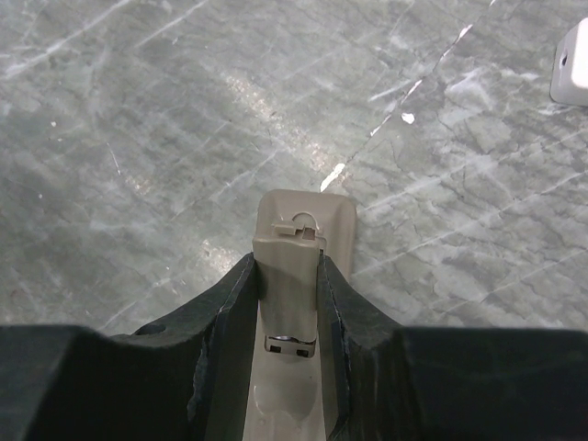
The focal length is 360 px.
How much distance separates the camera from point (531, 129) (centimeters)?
roughly 18.5 centimeters
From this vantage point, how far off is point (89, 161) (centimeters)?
roughly 21.2 centimeters
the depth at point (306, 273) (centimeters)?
roughly 13.4 centimeters
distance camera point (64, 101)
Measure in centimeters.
roughly 21.8 centimeters
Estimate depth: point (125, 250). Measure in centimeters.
roughly 20.5 centimeters
